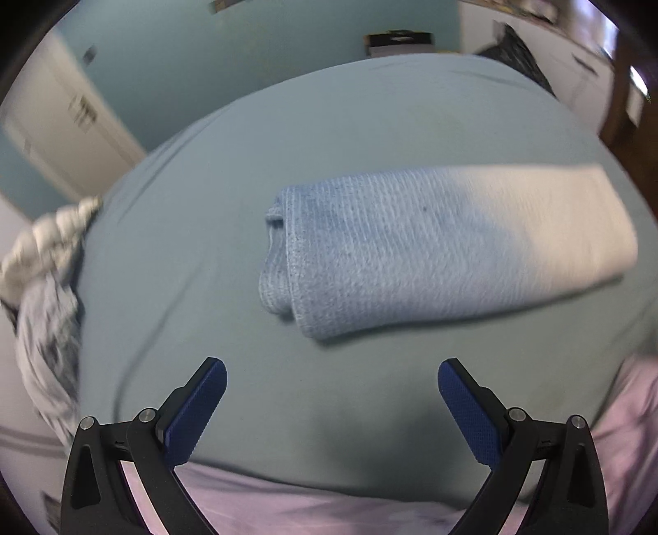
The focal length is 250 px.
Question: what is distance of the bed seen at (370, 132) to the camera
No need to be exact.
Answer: ~15 inches

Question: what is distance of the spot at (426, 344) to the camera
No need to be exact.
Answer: ~9 inches

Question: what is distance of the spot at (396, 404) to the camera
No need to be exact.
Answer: ~9 inches

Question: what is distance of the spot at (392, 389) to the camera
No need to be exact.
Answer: ~9 inches

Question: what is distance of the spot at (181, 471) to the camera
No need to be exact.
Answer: ~9 inches

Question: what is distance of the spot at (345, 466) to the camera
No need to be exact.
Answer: ~8 inches

